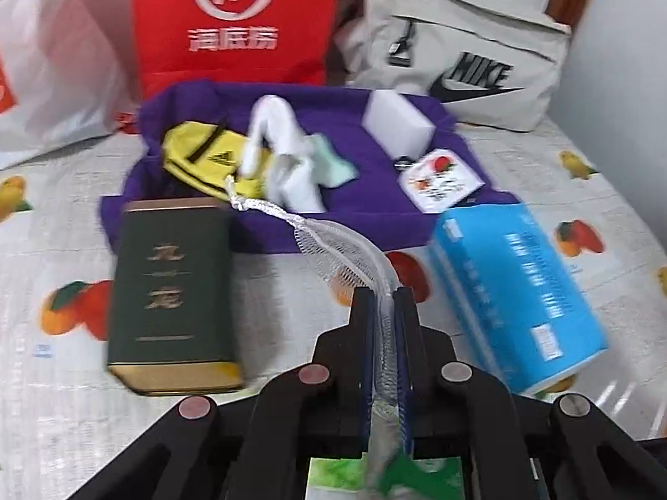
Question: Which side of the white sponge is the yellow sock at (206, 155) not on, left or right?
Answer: right

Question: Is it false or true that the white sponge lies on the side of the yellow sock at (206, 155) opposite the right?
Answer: false

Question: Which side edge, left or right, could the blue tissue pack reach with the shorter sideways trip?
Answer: right

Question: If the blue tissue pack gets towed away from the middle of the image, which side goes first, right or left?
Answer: right

